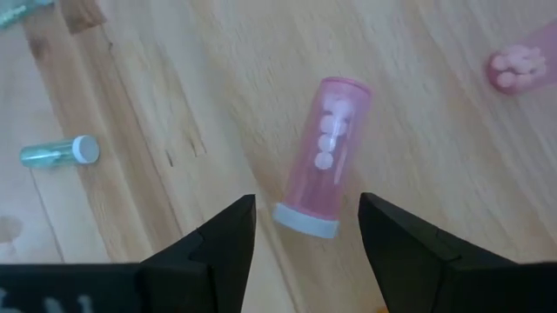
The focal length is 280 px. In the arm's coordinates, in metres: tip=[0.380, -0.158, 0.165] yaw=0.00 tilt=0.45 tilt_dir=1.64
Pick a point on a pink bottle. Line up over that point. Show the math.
Pink bottle: pixel (308, 209)
Spot straight below the gripper: (307, 203)
Offset right in the picture ≈ 0.001 m
Offset up in the picture ≈ -0.003 m
Picture right, in the arm's axes = (cos(yaw), sin(yaw)) = (cos(0.00), sin(0.00)) = (1.000, 0.000)
Picture up, in the arm's axes = (-sin(yaw), cos(yaw)) = (0.000, 1.000)
Move = offset right × picture right + offset up × picture up = 0.001 × (1.000, 0.000) + (-0.003) × (0.000, 1.000) = (0.001, -0.003) m
Target = tip + move = (0.380, -0.158) + (0.001, -0.003) = (0.381, -0.161) m
Length of the move = √(0.001² + (-0.003)²) = 0.003 m
Lined up already (within 0.02 m)? 0.003 < 0.02, so yes
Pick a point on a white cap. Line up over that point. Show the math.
White cap: pixel (85, 150)
Spot straight below the gripper: (307, 203)
Offset right in the picture ≈ -0.201 m
Offset up in the picture ≈ 0.038 m
Picture right, in the arm's axes = (cos(yaw), sin(yaw)) = (cos(0.00), sin(0.00)) = (1.000, 0.000)
Picture up, in the arm's axes = (-sin(yaw), cos(yaw)) = (0.000, 1.000)
Move = offset right × picture right + offset up × picture up = -0.201 × (1.000, 0.000) + 0.038 × (0.000, 1.000) = (-0.201, 0.038) m
Target = tip + move = (0.380, -0.158) + (-0.201, 0.038) = (0.179, -0.120) m
Length of the move = √((-0.201)² + 0.038²) = 0.205 m
Lined up already (within 0.02 m)? 0.205 ≥ 0.02, so no
